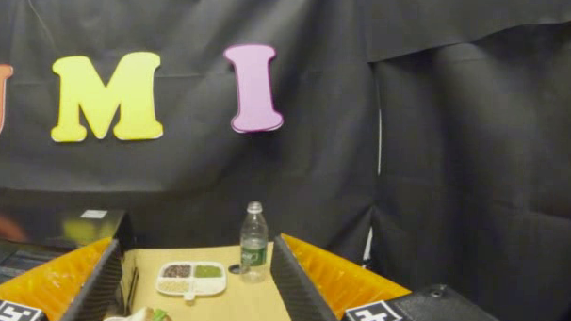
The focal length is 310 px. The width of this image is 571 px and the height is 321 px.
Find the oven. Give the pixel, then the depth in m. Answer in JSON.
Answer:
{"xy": [40, 248], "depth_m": 0.374}

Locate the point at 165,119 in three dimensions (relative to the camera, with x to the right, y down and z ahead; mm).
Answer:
(-352, -137, 833)

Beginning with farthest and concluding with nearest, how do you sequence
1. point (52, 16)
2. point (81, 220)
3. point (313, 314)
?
point (52, 16), point (81, 220), point (313, 314)

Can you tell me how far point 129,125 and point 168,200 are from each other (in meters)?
0.29

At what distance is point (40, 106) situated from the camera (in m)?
0.67

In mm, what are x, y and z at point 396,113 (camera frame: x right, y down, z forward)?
(369, -156, 930)

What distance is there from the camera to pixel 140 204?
82.4 centimetres

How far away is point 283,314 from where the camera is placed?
1.816 feet

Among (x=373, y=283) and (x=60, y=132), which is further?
(x=60, y=132)

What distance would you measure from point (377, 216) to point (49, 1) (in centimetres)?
141.3

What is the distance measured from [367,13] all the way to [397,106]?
395 millimetres

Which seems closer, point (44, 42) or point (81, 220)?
point (81, 220)

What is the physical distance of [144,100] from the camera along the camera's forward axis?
0.81 metres

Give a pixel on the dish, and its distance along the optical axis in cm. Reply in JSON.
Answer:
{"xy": [191, 279], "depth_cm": 65.7}

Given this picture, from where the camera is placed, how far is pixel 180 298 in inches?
22.62

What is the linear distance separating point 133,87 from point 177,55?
0.18m

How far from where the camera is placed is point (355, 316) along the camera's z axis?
85 millimetres

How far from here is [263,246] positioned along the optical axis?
2.151 feet

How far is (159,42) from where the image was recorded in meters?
0.81
